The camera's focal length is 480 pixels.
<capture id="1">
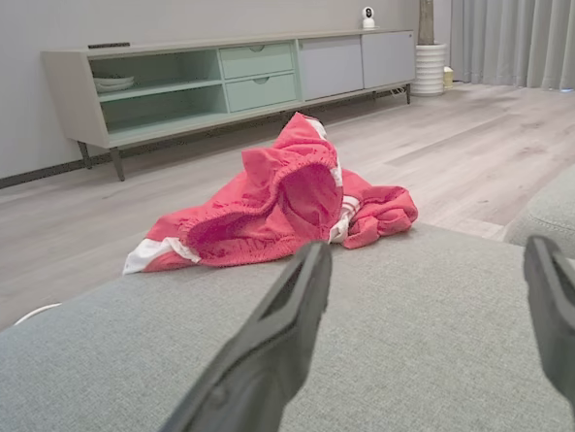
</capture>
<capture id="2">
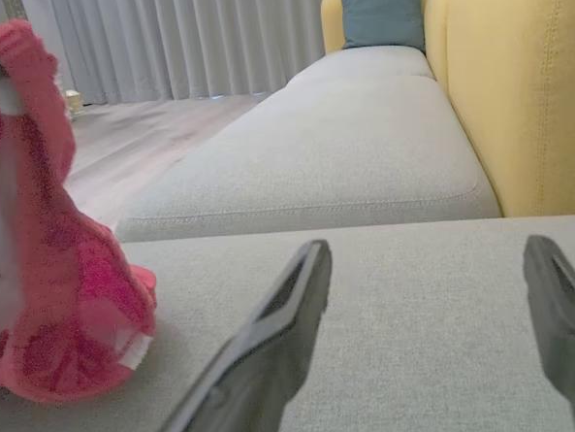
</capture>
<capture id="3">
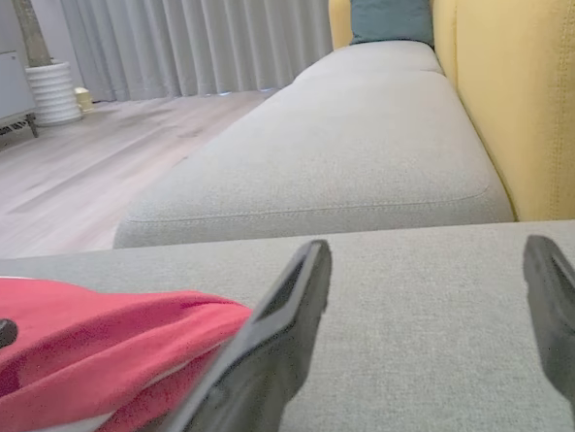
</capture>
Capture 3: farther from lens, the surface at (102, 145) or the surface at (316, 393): the surface at (102, 145)
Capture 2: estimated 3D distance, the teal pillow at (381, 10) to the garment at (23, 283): 9 ft
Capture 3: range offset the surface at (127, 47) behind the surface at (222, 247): 12 ft
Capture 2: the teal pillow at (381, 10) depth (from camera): 9 ft
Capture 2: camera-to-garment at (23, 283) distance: 1 ft
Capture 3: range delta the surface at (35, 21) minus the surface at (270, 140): 8 ft
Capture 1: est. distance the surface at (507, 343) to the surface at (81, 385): 1 ft
